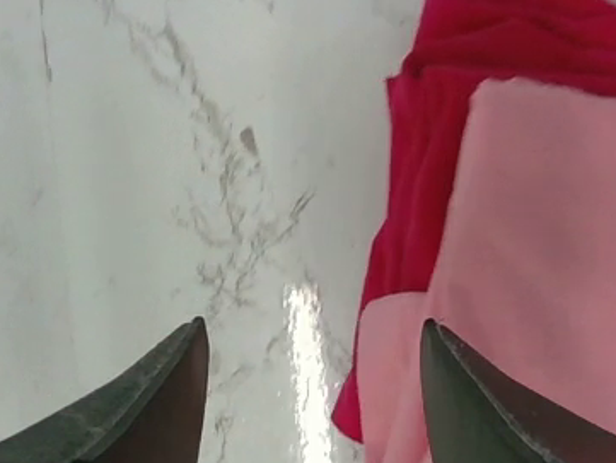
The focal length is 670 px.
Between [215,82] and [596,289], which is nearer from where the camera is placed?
[596,289]

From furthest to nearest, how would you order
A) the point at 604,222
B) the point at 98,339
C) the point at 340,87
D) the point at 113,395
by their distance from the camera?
the point at 98,339 > the point at 340,87 > the point at 604,222 > the point at 113,395

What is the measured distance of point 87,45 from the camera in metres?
0.345

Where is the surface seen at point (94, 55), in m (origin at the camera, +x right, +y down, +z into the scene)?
(-0.108, -0.089, 0.343)

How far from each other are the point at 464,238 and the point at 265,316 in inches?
5.23

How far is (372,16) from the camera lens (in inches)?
11.60

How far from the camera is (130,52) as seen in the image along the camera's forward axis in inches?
13.24

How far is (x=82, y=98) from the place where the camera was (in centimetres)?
34.6

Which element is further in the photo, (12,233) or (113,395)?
(12,233)

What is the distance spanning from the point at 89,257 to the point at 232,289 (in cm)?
8.3

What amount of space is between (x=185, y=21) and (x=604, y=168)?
0.704ft

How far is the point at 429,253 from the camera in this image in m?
0.224

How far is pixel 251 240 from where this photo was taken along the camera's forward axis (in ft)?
1.031

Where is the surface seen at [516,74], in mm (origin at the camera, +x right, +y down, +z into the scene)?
(72, -54, 229)

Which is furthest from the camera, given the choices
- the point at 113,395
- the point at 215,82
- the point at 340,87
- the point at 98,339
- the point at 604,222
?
the point at 98,339

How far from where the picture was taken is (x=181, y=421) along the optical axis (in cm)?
11.8

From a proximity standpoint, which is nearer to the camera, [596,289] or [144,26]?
[596,289]

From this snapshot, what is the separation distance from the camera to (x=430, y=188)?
0.735ft

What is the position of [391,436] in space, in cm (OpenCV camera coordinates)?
(2.7, 6.7, 21.6)

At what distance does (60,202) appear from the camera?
0.351 m

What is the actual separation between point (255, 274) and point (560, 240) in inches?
6.11

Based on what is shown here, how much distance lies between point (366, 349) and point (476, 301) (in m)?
0.052

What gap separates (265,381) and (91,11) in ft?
0.677
